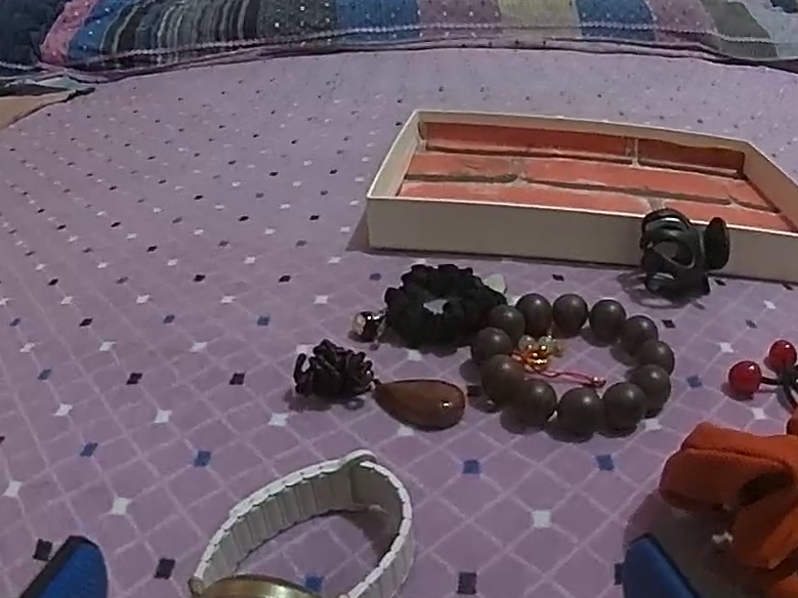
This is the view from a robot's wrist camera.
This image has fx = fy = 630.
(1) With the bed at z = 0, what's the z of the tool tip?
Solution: Around 2.8 inches
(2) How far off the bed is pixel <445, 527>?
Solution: Around 0.0 inches
